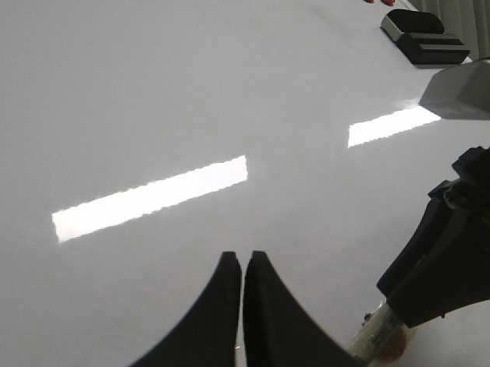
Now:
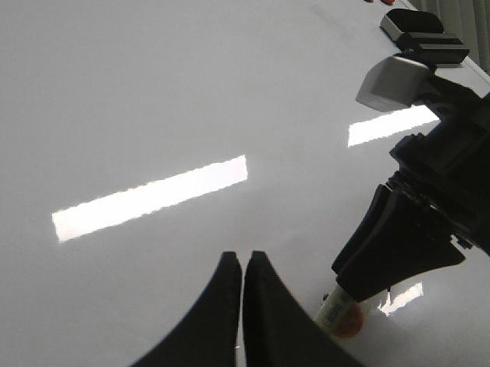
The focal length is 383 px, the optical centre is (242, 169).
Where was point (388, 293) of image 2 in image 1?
moved
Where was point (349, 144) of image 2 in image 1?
[350, 144]
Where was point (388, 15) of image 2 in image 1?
[388, 15]
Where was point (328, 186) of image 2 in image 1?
[328, 187]
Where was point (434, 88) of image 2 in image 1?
moved
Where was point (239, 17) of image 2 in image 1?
[239, 17]
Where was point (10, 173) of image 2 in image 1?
[10, 173]
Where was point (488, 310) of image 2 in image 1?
[489, 311]
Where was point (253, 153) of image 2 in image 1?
[253, 153]
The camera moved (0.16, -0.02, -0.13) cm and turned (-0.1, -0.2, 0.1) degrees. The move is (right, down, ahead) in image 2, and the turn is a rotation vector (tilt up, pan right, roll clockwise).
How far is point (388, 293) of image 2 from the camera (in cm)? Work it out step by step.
In image 1: it moved, so can't triangulate
Depth ≈ 35.1 cm
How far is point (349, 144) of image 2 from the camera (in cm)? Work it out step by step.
In image 1: (350, 144)
Lens distortion: small
Corrected for the turn = (350, 144) rotated by (0.1, 0.2, -0.1) degrees = (351, 143)
Disparity in x = 351 − 349 = 2 px, too small to triangulate
Depth ≈ 44.9 cm
